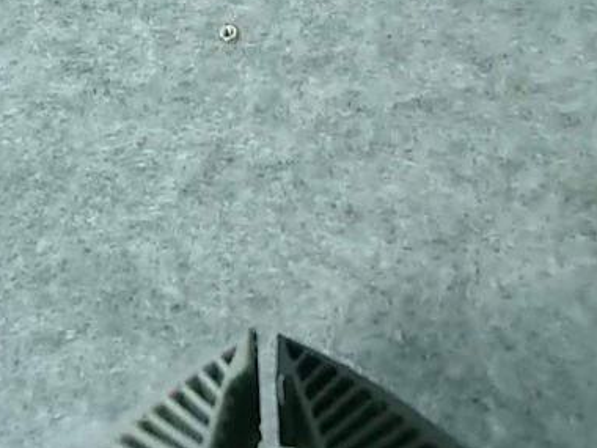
the spot at (x=538, y=197)-to-spot at (x=170, y=30) depth gap (mm) = 31
the spot at (x=475, y=384) camera depth (mm) = 173
the spot at (x=560, y=109) observed depth (mm) = 196
distance from camera to the spot at (x=274, y=0) (mm) = 219
